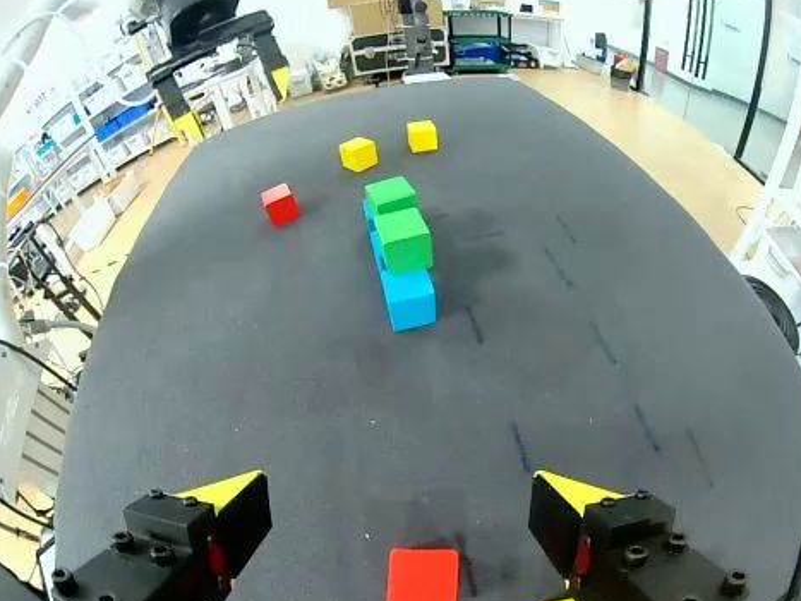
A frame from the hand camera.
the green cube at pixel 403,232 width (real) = 30 mm
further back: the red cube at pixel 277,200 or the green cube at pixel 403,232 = the red cube
